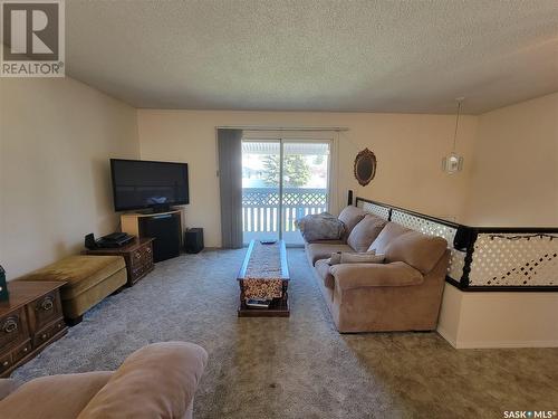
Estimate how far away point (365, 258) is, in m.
2.21
